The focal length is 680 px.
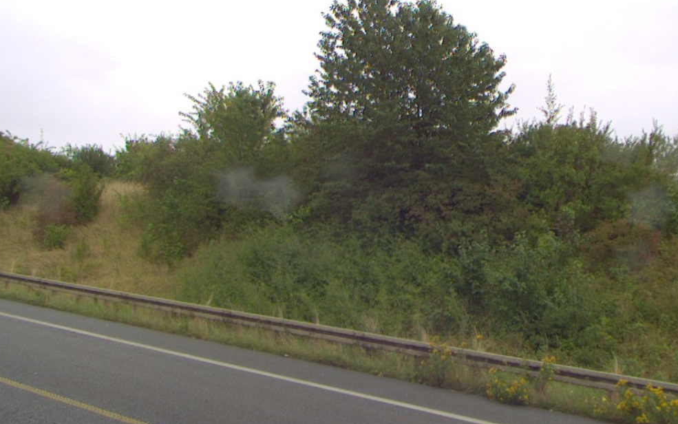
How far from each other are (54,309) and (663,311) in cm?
1668

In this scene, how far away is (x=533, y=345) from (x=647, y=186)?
6766mm

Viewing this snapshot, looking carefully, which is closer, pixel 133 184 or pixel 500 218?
pixel 500 218

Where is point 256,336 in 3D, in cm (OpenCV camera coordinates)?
(-197, 288, 1630)

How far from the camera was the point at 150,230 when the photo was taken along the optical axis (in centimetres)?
2985

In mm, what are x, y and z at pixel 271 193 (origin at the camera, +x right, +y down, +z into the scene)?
(-2653, -692, 27648)

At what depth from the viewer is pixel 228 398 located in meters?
8.80

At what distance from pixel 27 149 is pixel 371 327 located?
32302 mm

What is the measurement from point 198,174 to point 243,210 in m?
2.51

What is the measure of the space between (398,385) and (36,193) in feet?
105

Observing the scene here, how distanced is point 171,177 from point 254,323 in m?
16.8

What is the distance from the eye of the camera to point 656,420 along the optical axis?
399 inches

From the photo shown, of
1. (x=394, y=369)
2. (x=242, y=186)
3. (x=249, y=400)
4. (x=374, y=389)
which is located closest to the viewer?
(x=249, y=400)

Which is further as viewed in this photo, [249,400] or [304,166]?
[304,166]

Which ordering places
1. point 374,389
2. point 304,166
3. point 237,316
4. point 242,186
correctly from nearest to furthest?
point 374,389
point 237,316
point 304,166
point 242,186

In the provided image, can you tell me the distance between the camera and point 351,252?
67.1 feet

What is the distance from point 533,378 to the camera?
487 inches

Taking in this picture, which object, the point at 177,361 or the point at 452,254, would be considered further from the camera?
the point at 452,254

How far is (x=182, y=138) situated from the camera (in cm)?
3773

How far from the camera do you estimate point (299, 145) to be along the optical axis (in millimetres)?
30222

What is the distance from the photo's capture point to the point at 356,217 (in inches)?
890

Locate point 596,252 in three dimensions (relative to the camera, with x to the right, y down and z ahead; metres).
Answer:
(7.50, 1.11, 19.30)

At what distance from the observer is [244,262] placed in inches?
889
